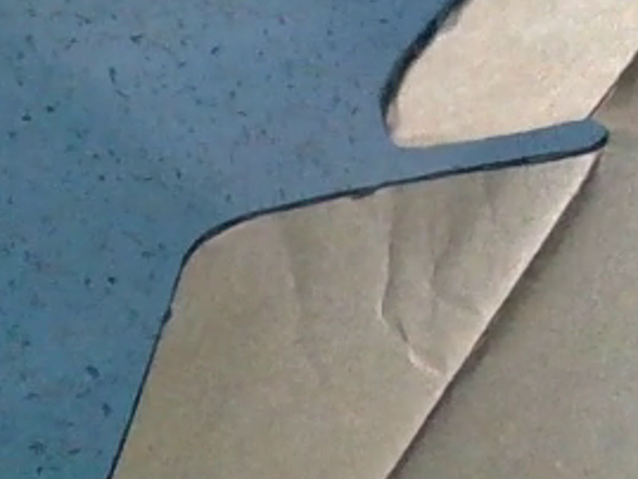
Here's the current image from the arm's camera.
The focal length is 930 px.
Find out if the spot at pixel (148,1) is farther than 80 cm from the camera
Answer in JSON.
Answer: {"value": false}
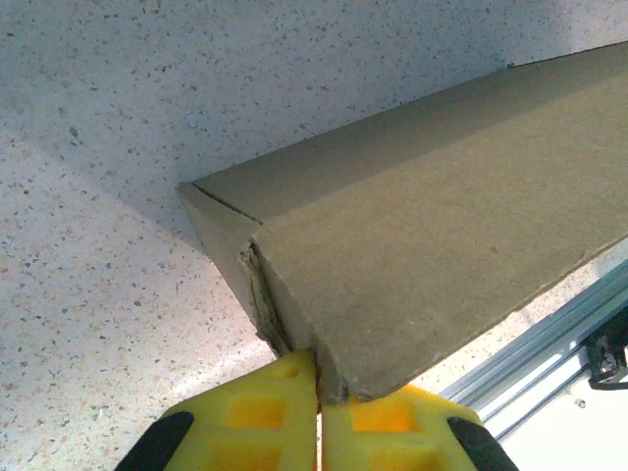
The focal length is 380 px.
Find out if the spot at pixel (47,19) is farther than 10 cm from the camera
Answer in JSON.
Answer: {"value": true}
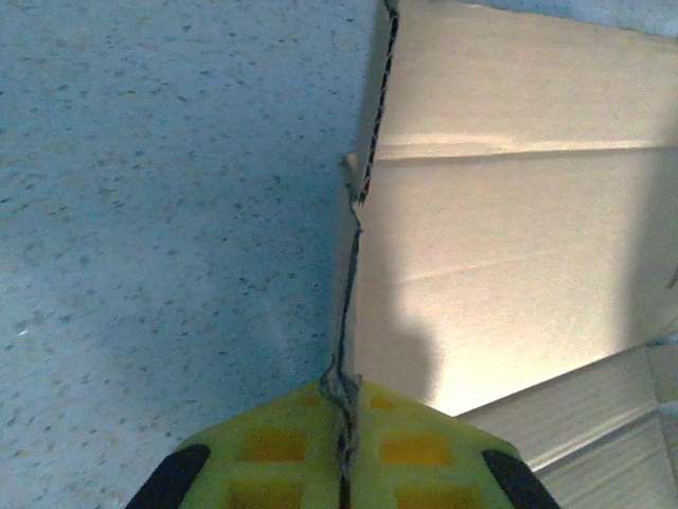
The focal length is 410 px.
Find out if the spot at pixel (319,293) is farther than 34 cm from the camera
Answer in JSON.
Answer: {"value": false}
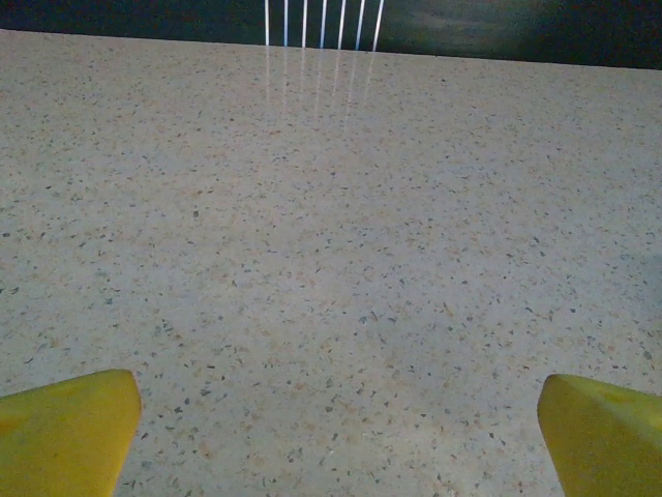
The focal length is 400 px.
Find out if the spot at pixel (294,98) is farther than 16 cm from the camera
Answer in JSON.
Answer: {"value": true}
